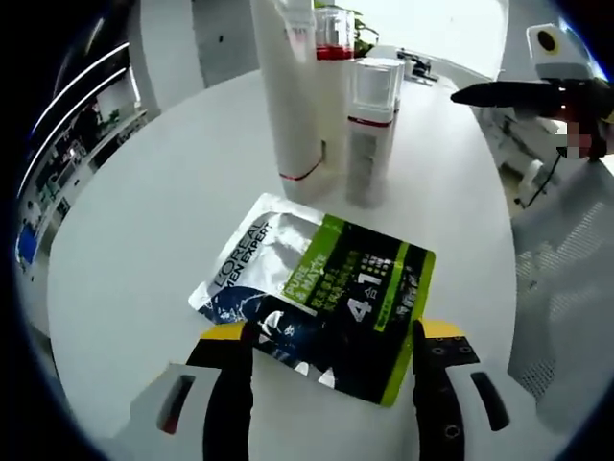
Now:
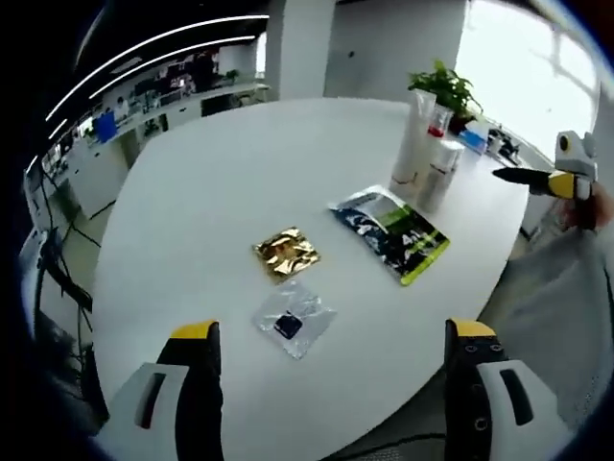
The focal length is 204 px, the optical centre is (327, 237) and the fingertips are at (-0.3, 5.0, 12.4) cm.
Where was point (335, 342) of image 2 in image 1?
out of view
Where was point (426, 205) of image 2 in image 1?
[366, 194]
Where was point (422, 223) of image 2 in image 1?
[373, 241]
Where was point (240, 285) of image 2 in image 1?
out of view
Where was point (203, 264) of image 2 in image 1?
out of view
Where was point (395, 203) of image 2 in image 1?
[307, 219]
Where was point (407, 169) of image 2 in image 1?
[301, 148]
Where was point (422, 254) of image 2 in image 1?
[403, 313]
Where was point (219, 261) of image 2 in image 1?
out of view
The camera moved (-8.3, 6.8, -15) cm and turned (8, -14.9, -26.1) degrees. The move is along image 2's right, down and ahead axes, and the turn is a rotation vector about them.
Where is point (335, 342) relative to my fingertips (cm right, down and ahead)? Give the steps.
Match in image 1: out of view, so can't triangulate
Depth ≈ 17.2 cm
Right of the camera ≈ 0.7 cm
Down from the camera ≈ 9.8 cm
Offset = (right, down, depth) - fingertips = (0.7, 9.8, 17.2) - (-0.3, 5.0, 12.4) = (1.0, 4.8, 4.8) cm
Between the fingers? no
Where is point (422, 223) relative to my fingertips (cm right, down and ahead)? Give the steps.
Match in image 1: (373, 241)
Lens distortion: small
Corrected for the turn = (373, 241) rotated by (-8, 14.9, 26.1) degrees = (419, 306)
Parallax in y = 306 - 223 = 83 px
Pixels from centre = 306 - 237 = 69 px
Depth = (focal length · move down - pixels from centre · move ahead) / parallax = (204 · 6.8 - 69 · (-15)) / 83 = (1387.2 - (-1035)) / 83 = 2422.2 / 83 = 29.2 cm
Right of the camera ≈ 14.7 cm
Down from the camera ≈ -2.1 cm
Offset = (right, down, depth) - fingertips = (14.7, -2.1, 29.2) - (-0.3, 5.0, 12.4) = (15.0, -7.1, 16.8) cm
Between the fingers? no
